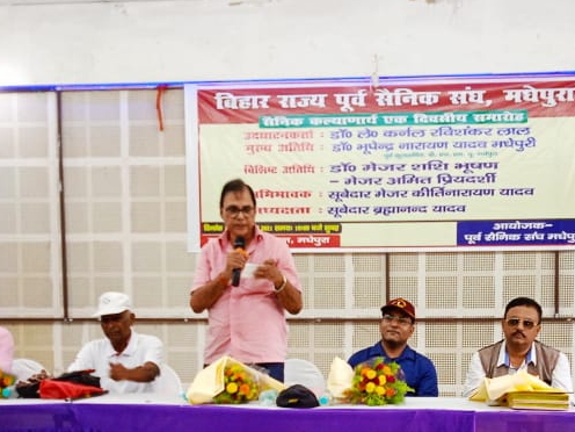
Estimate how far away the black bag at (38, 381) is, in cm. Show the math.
Opposite edges: (15, 386), (100, 384)
Real span ~ 35.5 cm
Span in pixels = sqrt((100 - 15)**2 + (386 - 384)**2) = 85 px
Focal length ~ 600 px
Distance from the camera = focal length * real span / span in pixels = 600 * 35.5 / 85 = 250.6 cm
